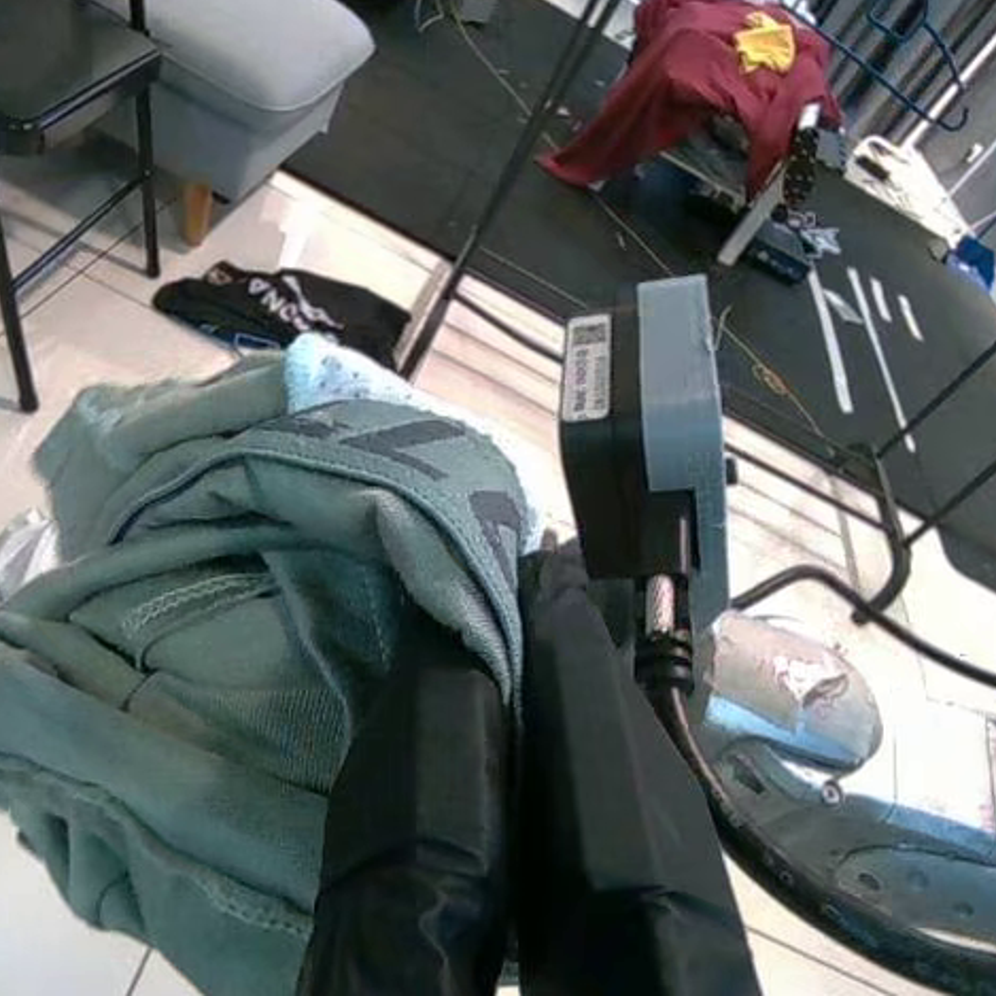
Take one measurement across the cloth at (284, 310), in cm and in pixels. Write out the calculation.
Actual span ~ 44.3 cm
Endpoints: (156, 294), (405, 326)
Span in pixels = sqrt((405 - 156)**2 + (326 - 294)**2) = 251 px
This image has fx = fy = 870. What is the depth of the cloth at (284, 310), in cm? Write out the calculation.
Distance = focal length * actual span / span in pixels = 870 * 44.3 / 251 = 153.5 cm
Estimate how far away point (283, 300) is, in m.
1.45
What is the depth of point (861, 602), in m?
1.73
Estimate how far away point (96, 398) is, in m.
0.16
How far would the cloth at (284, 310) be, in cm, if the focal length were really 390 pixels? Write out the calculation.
Distance = focal length * actual span / span in pixels = 390 * 44.3 / 251 = 68.8 cm
